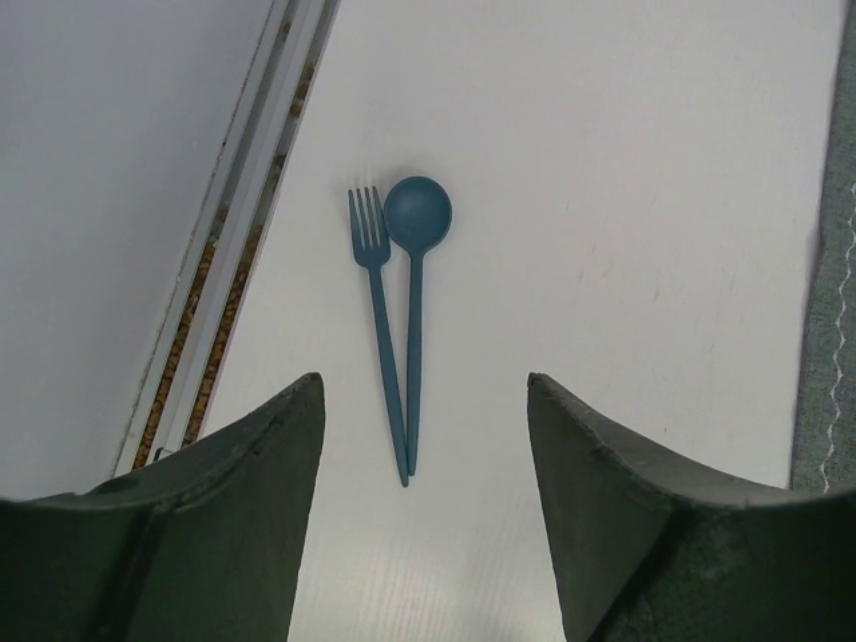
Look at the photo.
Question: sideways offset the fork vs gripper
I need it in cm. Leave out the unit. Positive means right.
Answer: -3.5

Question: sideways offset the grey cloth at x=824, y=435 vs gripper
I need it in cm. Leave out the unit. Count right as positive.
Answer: +24.2

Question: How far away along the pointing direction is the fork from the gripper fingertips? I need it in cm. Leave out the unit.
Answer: 16.5

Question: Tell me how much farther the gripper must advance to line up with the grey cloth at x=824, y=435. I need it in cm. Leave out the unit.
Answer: 6.5

